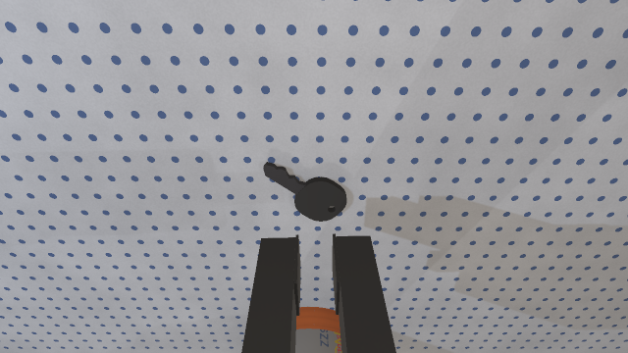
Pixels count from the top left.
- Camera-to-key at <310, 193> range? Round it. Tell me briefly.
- It's roughly 15 centimeters from the lens.
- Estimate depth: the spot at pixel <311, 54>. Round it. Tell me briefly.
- It's about 11 centimeters away.
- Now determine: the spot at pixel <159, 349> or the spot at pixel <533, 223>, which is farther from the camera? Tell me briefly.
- The spot at pixel <159, 349> is the more distant one.
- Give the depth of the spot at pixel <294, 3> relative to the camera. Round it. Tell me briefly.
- Somewhere near 10 centimeters.
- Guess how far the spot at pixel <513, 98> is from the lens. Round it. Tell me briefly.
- 12 centimeters.
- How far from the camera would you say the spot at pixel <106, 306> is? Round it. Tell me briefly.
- Approximately 21 centimeters.
